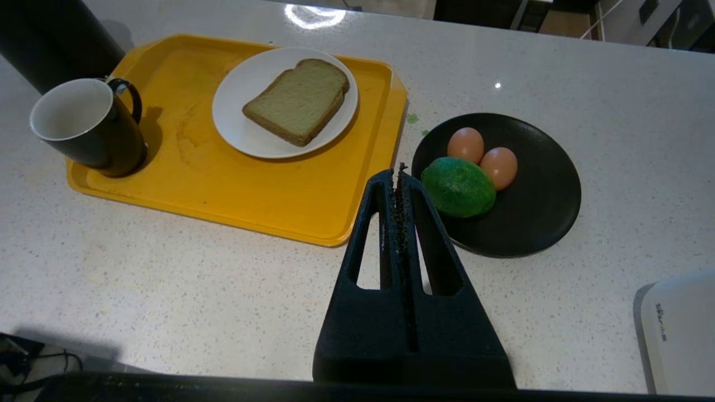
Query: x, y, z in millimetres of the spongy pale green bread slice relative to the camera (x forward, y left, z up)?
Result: 487, 92, 126
